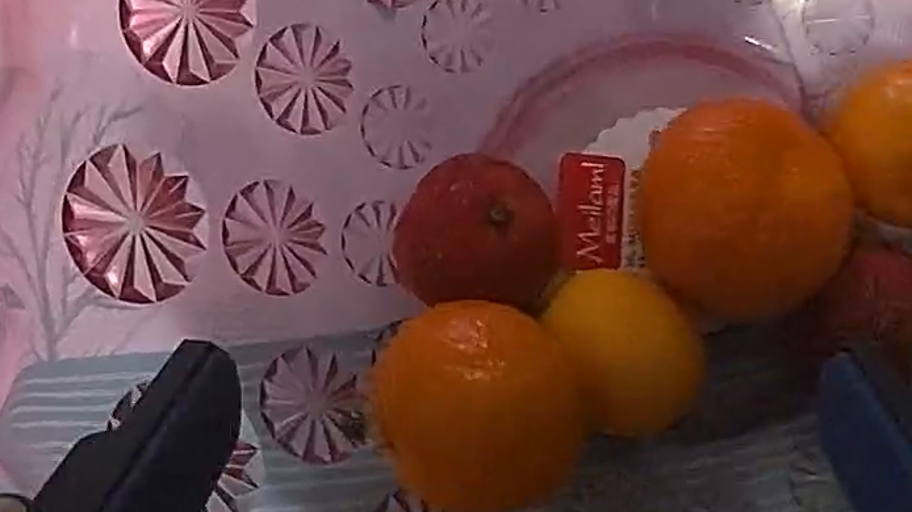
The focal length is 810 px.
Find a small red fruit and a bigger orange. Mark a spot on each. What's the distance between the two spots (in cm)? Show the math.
Small red fruit: at (476, 233), depth ≈ 15.1 cm
Bigger orange: at (747, 197), depth ≈ 14.6 cm
Gap in the image plane ≈ 5.1 cm
Depth gap = 15.1 − 14.6 = 0.5 cm
Straight-line distance = √(gap in the image plane² + depth gap²) = √(5.1² + 0.5²) = 5.1 cm
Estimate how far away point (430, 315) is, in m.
0.137
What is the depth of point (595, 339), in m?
0.145
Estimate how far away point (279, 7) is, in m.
0.164
